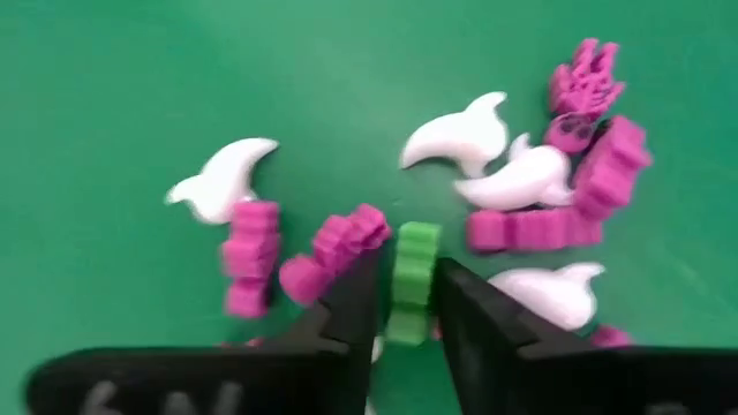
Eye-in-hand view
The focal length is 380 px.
distance from fingertips to the green trinket seen at x=412, y=277 ... 0.012 m
